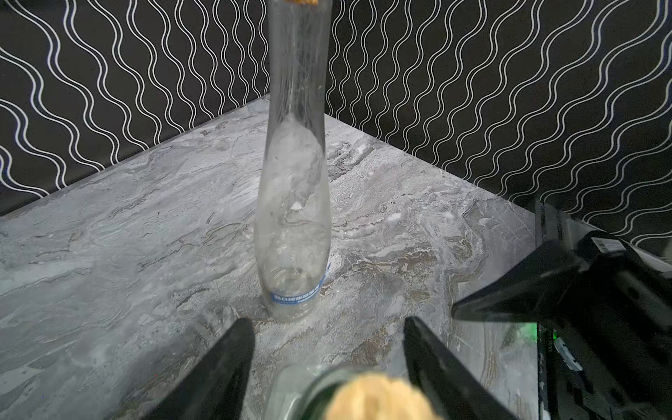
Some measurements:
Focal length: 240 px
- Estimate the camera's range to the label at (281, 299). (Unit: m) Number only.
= 0.239
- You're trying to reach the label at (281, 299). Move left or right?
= left
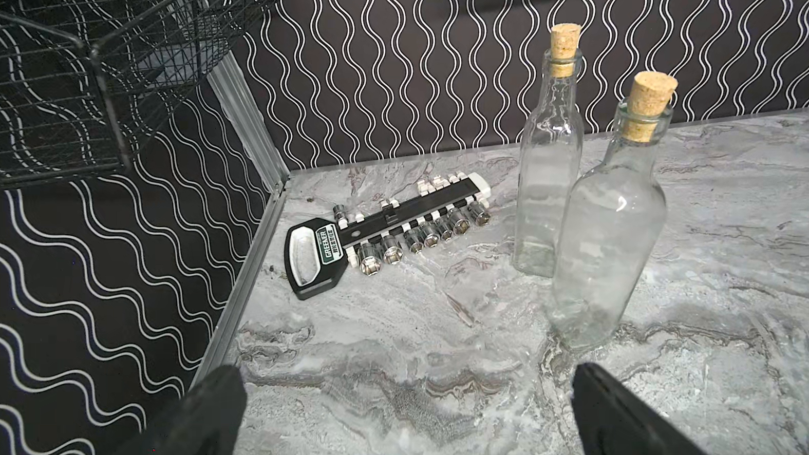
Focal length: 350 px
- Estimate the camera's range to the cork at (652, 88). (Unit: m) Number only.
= 0.202
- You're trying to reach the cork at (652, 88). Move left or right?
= right
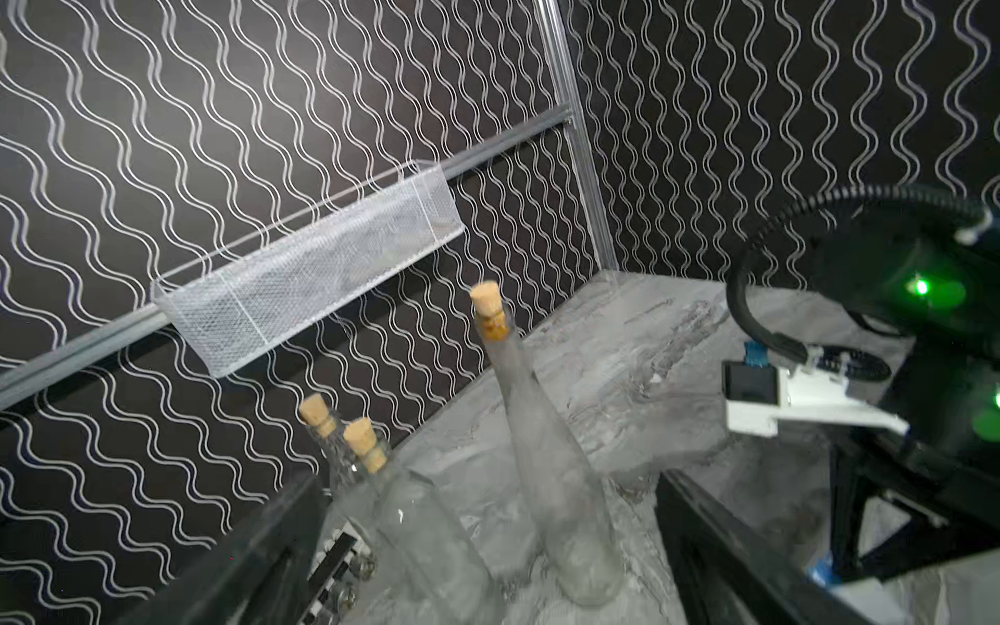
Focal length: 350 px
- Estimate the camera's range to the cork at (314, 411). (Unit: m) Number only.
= 0.339
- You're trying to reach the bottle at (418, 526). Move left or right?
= left
